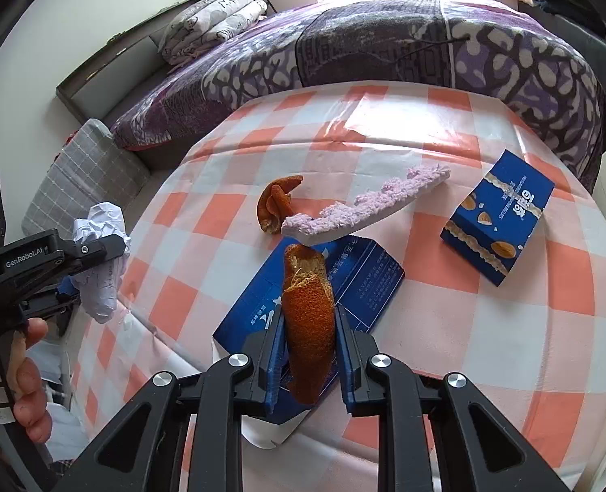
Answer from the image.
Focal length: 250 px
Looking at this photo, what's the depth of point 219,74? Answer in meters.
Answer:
0.451 meters
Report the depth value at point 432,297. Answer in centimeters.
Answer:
14.3 centimeters
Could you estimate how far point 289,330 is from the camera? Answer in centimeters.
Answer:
10.7 centimeters
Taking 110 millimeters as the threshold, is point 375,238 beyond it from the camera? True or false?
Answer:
true
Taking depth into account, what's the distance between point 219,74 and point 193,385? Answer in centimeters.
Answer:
60.3 centimeters
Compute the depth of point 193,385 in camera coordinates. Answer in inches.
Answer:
2.7 inches
